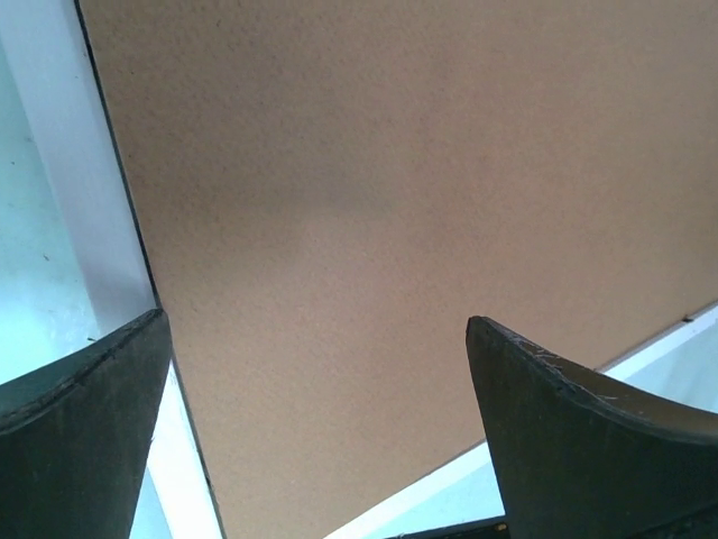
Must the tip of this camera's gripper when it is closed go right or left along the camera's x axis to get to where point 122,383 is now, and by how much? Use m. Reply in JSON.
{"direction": "left", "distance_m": 0.042}

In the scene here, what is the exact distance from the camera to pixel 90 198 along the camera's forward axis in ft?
0.460

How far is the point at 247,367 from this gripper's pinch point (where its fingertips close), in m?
0.057

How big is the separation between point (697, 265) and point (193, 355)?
37.0 cm

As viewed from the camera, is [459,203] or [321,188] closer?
[321,188]

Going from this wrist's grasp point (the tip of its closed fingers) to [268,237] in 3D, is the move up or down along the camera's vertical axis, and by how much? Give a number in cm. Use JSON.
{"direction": "up", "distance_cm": 3.0}

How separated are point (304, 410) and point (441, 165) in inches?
4.83

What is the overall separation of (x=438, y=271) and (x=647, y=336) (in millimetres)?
233

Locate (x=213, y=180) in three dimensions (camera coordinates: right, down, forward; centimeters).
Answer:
(-4.9, -3.0, 15.8)

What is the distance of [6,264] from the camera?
14.2 cm

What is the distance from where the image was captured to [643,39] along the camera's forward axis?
24.9 cm

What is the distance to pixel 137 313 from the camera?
15.7cm

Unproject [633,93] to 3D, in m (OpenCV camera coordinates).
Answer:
(0.143, -0.092, 0.260)

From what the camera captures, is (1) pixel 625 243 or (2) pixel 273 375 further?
(1) pixel 625 243

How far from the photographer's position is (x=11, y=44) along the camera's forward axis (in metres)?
0.121

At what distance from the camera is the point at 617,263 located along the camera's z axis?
309 millimetres

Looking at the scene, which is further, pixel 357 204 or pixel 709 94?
pixel 709 94

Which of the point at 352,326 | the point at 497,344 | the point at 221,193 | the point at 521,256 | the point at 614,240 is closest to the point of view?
the point at 497,344

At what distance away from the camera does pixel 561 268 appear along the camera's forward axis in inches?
11.01

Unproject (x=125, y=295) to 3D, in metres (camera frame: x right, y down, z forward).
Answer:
(-0.077, 0.009, 0.154)

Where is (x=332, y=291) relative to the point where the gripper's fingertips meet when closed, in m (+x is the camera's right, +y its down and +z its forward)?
(-0.001, -0.009, 0.051)

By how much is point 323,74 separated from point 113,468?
135 mm

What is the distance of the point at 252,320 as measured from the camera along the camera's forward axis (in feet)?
0.603

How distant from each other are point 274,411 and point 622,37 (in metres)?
0.241

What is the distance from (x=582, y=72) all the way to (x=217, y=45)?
0.575 ft

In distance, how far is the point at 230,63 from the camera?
149 mm

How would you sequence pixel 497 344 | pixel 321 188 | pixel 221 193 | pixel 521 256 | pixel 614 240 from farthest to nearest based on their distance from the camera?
pixel 614 240 → pixel 521 256 → pixel 321 188 → pixel 221 193 → pixel 497 344
